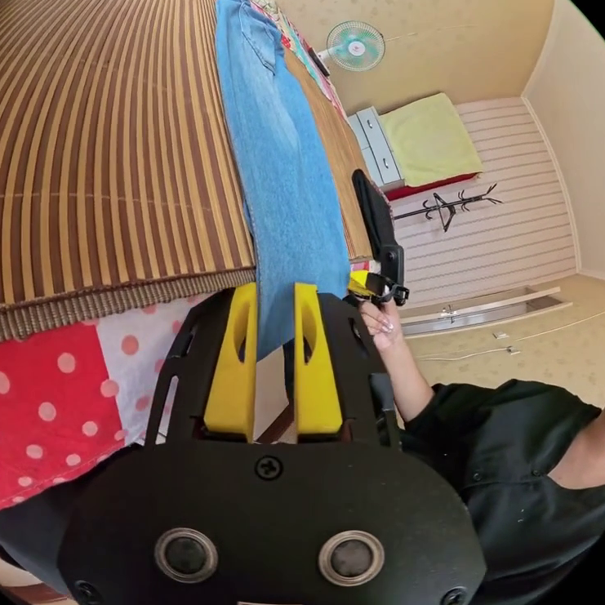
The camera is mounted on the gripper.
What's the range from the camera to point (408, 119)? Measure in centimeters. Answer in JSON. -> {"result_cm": 182.5}
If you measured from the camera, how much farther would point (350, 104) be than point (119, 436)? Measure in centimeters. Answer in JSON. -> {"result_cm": 167.0}
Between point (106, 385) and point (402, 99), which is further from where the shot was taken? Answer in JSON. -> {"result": "point (402, 99)"}
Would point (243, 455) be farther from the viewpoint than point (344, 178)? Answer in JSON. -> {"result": false}
